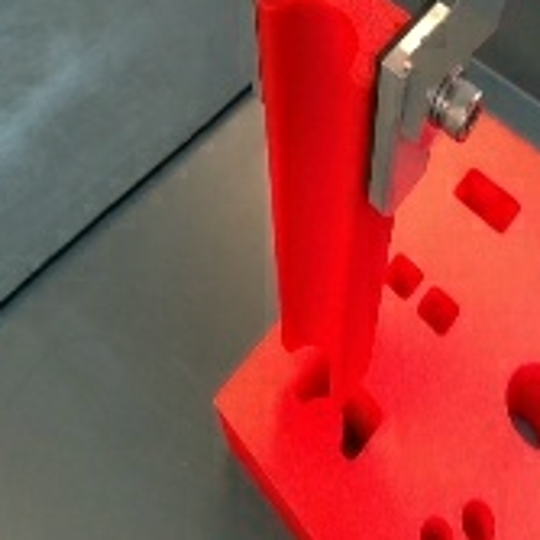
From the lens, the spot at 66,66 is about 14 in away.
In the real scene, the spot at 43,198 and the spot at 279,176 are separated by 10 in, point to point.
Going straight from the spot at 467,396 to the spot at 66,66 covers 12 in.
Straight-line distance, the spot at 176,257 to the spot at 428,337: 7 in.
